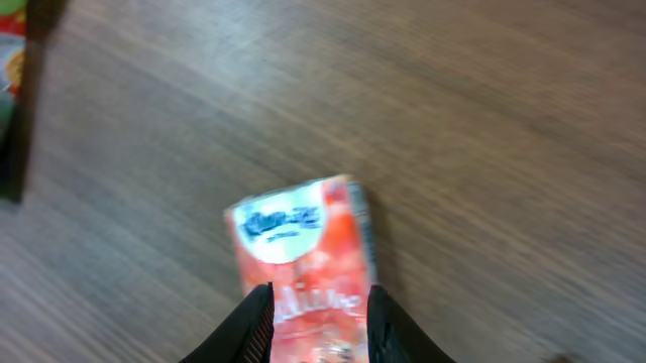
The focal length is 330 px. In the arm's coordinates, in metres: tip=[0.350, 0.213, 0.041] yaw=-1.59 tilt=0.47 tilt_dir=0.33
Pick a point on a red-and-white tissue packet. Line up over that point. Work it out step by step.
Red-and-white tissue packet: pixel (304, 253)
Spot straight below the gripper: (330, 280)
Error right in the picture: about -0.010 m
Error up in the picture: about 0.009 m
Picture right, in the arm's axes = (cos(yaw), sin(yaw)) = (cos(-1.59), sin(-1.59)) = (-0.019, -1.000)
Picture up, in the arm's axes = (-sin(yaw), cos(yaw)) = (1.000, -0.019)
Move = error right * picture right + error up * picture up = -0.010 * (-0.019, -1.000) + 0.009 * (1.000, -0.019) = (0.009, 0.010) m
Target = tip + move = (0.350, 0.213) + (0.009, 0.010) = (0.359, 0.223) m
Length of the move = sqrt(0.009^2 + 0.010^2) = 0.013 m
Lined up already (within 0.02 m)? 0.013 < 0.02, so yes
